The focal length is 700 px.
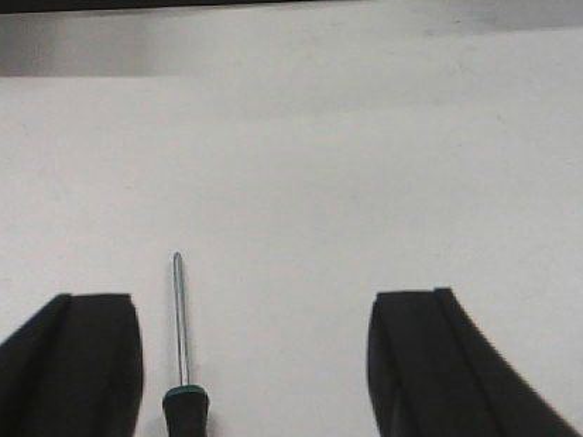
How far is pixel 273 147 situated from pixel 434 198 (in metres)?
0.13

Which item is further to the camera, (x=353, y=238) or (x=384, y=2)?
(x=384, y=2)

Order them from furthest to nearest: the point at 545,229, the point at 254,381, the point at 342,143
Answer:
the point at 342,143 → the point at 545,229 → the point at 254,381

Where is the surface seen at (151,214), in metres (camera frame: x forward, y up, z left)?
(0.489, 0.002, 0.099)

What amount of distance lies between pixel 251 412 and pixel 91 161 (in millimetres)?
226

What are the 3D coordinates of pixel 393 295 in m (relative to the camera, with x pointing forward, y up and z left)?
(0.105, -0.011, -0.015)

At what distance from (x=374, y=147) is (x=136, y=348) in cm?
45.7

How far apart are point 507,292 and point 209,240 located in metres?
0.20

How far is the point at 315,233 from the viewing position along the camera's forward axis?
48.9 centimetres

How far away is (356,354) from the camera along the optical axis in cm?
43.5

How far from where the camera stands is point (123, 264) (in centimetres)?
46.2

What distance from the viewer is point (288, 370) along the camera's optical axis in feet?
1.40

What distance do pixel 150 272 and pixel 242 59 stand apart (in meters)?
0.23

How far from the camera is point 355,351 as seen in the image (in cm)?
43.6

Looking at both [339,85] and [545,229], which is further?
[339,85]

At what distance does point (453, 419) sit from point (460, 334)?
1.7cm

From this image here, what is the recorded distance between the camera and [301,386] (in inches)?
16.52

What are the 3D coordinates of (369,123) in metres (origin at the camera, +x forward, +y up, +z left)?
(0.561, 0.077, -0.063)

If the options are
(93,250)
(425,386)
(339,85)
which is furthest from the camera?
(339,85)

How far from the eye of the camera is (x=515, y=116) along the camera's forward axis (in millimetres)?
577

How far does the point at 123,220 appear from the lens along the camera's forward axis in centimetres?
48.3

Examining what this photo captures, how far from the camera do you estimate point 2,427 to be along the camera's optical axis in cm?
7.7

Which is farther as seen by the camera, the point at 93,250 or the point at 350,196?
the point at 350,196
